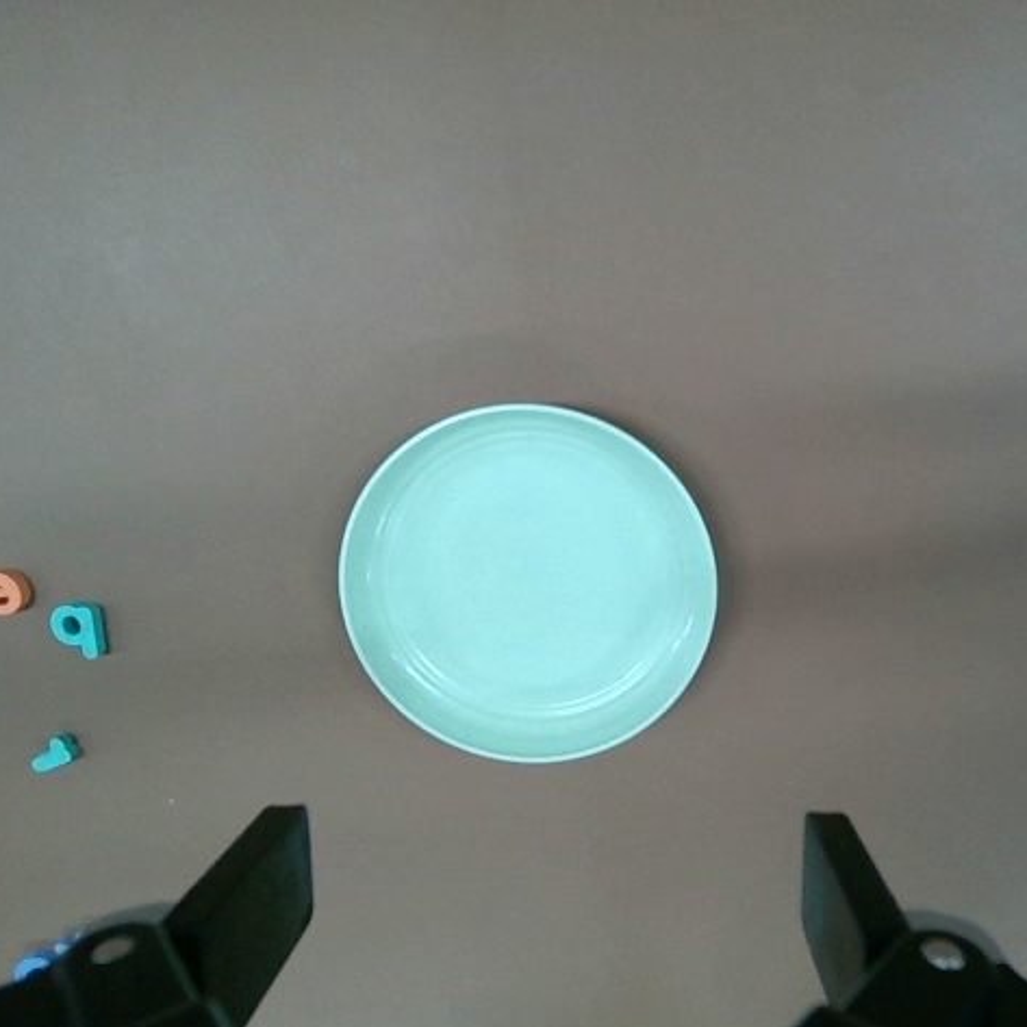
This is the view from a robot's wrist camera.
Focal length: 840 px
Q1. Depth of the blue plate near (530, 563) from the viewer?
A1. 45.9 centimetres

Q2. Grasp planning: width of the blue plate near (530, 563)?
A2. 19.8 centimetres

